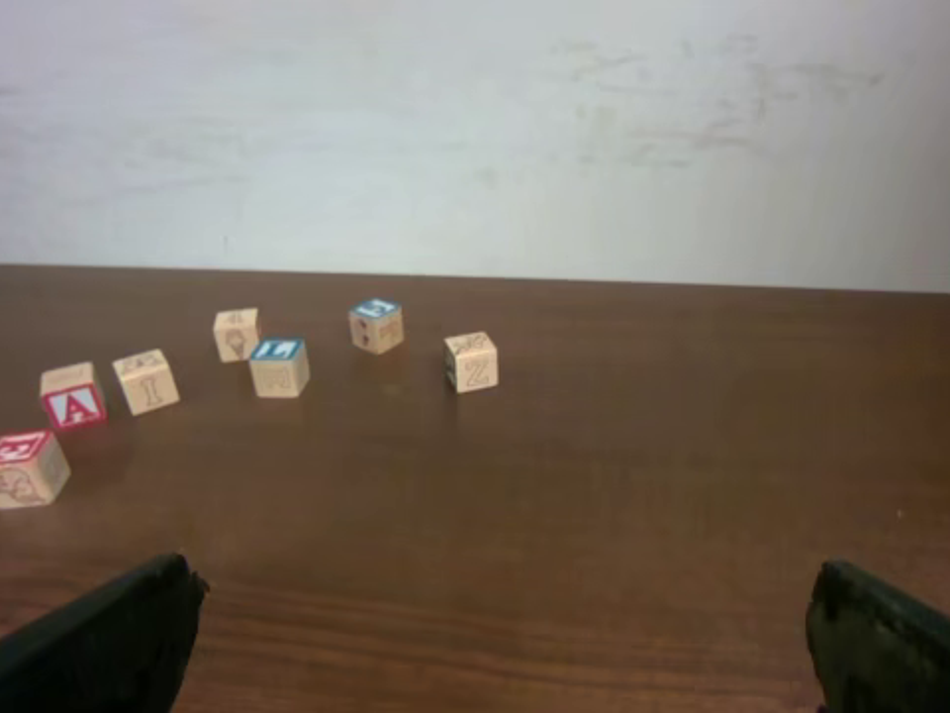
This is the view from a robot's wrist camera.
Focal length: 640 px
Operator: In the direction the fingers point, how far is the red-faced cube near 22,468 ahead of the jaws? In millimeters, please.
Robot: ~213 millimeters
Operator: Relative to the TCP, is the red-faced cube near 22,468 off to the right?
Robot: no
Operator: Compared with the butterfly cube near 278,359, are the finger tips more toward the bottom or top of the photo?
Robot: bottom
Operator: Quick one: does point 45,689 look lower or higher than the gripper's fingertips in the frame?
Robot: lower
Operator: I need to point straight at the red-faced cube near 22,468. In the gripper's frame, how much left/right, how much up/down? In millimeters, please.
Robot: left: 258 millimeters, down: 127 millimeters
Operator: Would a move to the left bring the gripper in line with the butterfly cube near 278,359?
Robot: yes
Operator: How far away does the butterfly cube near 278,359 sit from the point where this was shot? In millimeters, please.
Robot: ~434 millimeters
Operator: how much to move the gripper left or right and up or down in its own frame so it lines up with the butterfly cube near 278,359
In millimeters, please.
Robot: left: 152 millimeters, down: 112 millimeters
